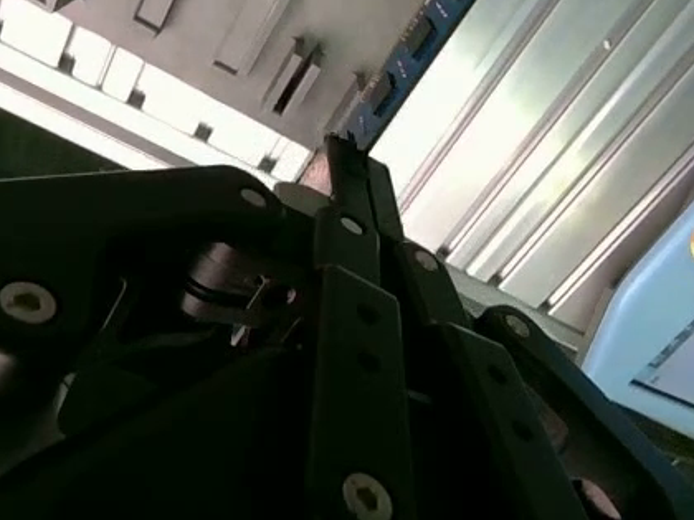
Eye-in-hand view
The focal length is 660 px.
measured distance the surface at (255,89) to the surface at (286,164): 48 mm
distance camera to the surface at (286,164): 362 mm
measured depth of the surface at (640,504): 102 mm
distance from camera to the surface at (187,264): 109 mm
